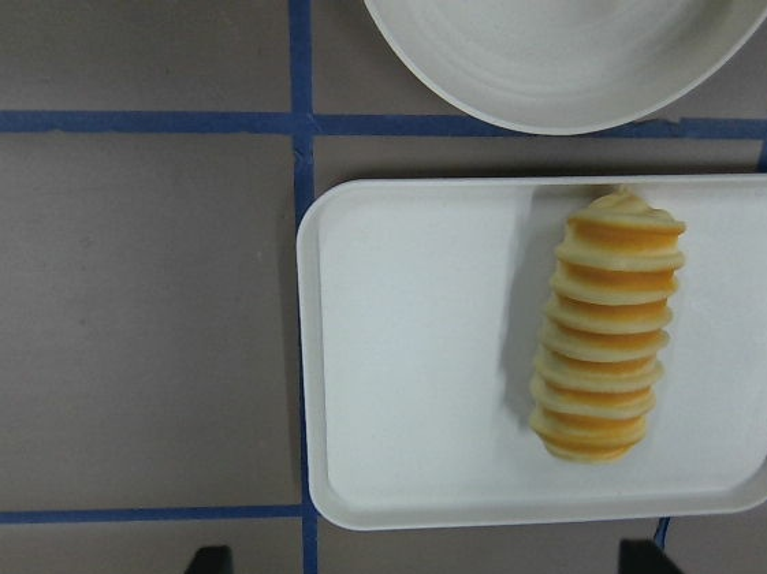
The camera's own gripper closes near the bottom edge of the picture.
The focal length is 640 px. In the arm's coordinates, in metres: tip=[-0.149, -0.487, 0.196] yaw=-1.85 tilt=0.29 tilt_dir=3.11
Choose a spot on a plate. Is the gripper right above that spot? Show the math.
Plate: at (424, 274)
Going straight down, the gripper lands at: (368, 293)
Offset right in the image ≈ 0.030 m
Offset up in the image ≈ 0.011 m
Image right, in the arm's axes = (cos(yaw), sin(yaw)) = (cos(-1.85), sin(-1.85)) = (-0.276, -0.961)
Image up, in the arm's axes = (-sin(yaw), cos(yaw)) = (0.961, -0.276)
Move = offset right × image right + offset up × image up = 0.030 × (-0.276, -0.961) + 0.011 × (0.961, -0.276) = (0.002, -0.032) m
Goal = tip + move = (-0.149, -0.487) + (0.002, -0.032) = (-0.147, -0.519) m
Distance to move = √(0.002² + (-0.032)²) = 0.032 m
Lined up (within 0.02 m)? 0.032 ≥ 0.02, so no
